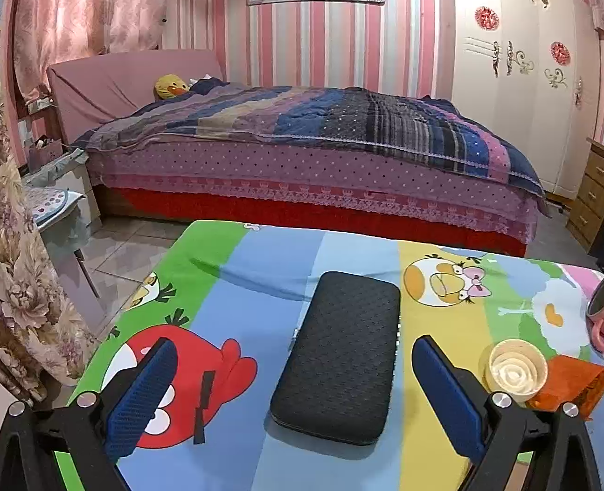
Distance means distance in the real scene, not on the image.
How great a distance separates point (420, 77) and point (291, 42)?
1.280m

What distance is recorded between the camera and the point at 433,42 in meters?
2.011

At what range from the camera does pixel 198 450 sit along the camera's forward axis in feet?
0.492

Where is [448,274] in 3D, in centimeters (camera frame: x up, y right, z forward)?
(-3.0, 16.3, 28.9)

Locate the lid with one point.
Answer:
(516, 373)

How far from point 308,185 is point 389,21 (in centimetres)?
229.0

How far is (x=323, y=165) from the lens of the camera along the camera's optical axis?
0.955 m

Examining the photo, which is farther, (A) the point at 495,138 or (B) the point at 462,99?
(B) the point at 462,99

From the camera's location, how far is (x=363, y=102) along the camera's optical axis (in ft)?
4.256

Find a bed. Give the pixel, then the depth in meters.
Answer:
[316,149], 0.932 meters

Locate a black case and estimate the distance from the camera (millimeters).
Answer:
(342, 361), 201 millimeters

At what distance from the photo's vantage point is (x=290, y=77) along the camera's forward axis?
8.328 feet

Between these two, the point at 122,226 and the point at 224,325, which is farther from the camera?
the point at 122,226

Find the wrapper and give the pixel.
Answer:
(572, 382)

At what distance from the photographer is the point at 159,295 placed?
0.889 ft

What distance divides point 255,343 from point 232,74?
312.5 centimetres

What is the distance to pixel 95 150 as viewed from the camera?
1112 mm

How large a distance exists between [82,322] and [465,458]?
86.3cm

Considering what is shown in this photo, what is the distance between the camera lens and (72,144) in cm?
111.4

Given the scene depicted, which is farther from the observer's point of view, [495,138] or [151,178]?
[151,178]

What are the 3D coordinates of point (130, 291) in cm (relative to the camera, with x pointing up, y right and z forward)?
(-17.2, -67.0, 97.5)
